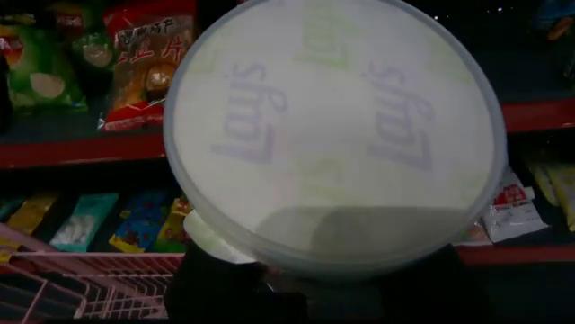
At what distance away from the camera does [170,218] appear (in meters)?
0.86

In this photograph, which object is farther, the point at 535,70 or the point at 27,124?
the point at 27,124

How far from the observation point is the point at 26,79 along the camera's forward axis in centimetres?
54.3

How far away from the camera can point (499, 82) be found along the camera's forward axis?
43.4 centimetres

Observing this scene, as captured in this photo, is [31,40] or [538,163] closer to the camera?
[31,40]

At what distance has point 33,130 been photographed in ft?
1.81

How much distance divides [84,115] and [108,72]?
11.6cm

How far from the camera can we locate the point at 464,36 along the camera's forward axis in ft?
1.81

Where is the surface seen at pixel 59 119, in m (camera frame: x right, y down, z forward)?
(-0.441, -0.094, 0.558)

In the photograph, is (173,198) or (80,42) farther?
(173,198)

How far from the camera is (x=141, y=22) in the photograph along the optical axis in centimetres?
53.0

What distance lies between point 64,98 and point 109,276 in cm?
37.2

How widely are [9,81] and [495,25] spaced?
0.92 meters

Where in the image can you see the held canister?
(332, 135)

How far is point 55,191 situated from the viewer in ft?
3.32

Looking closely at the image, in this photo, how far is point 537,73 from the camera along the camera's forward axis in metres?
0.44

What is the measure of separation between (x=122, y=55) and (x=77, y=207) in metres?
0.64

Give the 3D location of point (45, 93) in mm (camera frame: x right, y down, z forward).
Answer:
(-465, -143, 553)
